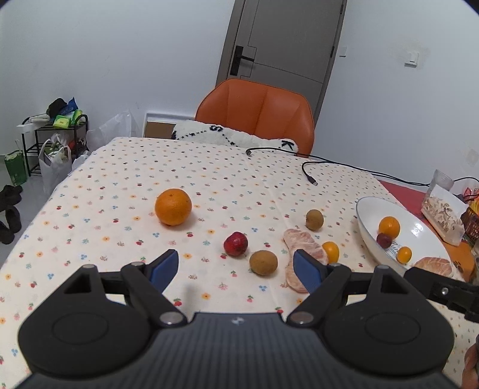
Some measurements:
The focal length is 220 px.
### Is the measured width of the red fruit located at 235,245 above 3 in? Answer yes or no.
no

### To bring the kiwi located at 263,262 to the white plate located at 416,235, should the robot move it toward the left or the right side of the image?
right

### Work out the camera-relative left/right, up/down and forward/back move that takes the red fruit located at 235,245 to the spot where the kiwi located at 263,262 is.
right: 1.1 in / down: 0.6 in / back: 0.5 in

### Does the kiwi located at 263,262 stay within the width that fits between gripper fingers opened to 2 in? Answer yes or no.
yes

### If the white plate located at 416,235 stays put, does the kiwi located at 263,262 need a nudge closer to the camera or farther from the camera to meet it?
farther

